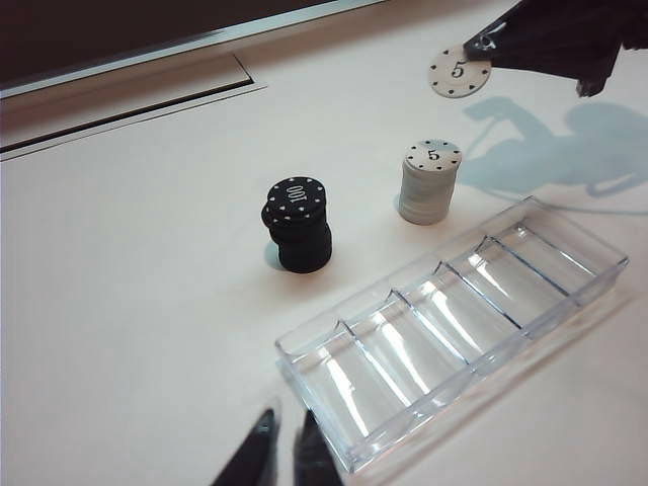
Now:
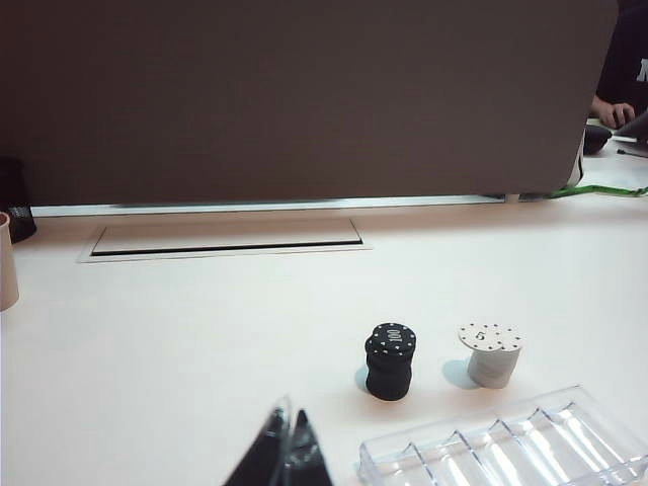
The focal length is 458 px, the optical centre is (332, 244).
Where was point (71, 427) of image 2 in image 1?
out of view
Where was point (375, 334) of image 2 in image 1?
[271, 198]
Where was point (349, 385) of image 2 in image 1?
[259, 266]
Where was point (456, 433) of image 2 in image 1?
[392, 293]
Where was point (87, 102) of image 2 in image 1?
out of view
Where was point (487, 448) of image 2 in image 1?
[430, 299]
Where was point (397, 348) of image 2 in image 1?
[302, 210]
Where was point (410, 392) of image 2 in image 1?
[335, 253]
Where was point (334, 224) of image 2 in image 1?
[216, 65]
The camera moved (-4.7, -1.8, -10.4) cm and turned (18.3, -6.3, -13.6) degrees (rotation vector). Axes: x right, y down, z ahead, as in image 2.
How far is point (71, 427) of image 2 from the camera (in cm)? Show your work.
Match in image 1: out of view, so can't triangulate
Depth by eye ≈ 35.6 cm
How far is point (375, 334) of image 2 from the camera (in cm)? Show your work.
Match in image 1: (271, 198)
Lens distortion: small
With the camera's turn undone = (271, 198) rotated by (-18.3, 6.3, 13.6) degrees = (316, 337)
Shift in x = 316 - 375 = -59 px
Pixels from centre = 316 - 332 = -16 px
Depth = (focal length · move right - pixels from centre · move ahead) / shift = (458 · (-4.7) - (-16) · (-10.4)) / (-59) = (-2152.6 - 166.4) / (-59) = -2319 / (-59) = 39.3 cm
